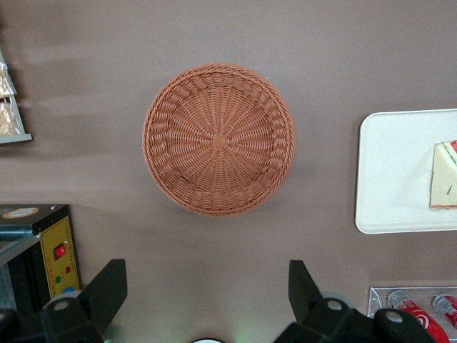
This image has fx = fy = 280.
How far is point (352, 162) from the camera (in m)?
0.589
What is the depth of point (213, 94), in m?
0.551
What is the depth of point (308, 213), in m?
0.617
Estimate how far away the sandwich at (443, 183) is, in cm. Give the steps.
True span: about 14.5 cm
Edges: (443, 142), (443, 209)
Span in pixels = 209 - 142 = 67 px
Distance = focal length * true span / span in pixels = 280 * 14.5 / 67 = 60.6 cm
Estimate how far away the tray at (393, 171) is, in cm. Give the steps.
True span: about 26.5 cm
Edges: (406, 111), (406, 231)
Span in pixels = 231 - 111 = 120 px
Distance = focal length * true span / span in pixels = 280 * 26.5 / 120 = 61.8 cm
